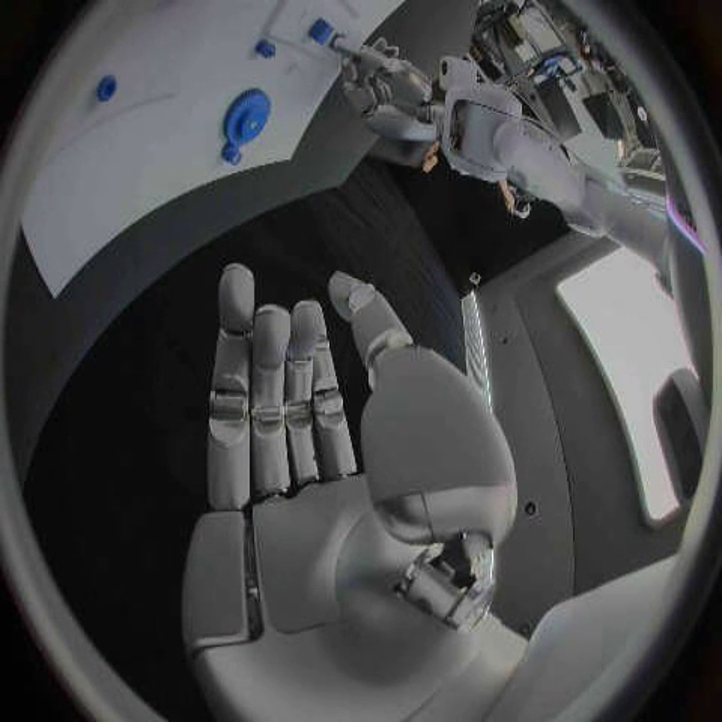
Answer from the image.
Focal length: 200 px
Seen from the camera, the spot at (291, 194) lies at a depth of 430mm.
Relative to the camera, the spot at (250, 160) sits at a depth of 212mm.
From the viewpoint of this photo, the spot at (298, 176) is 387mm away.
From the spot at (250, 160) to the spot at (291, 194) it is 242mm.
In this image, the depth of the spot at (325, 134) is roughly 316mm.
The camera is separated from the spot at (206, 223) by 239mm.
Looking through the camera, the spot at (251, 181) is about 263mm away.
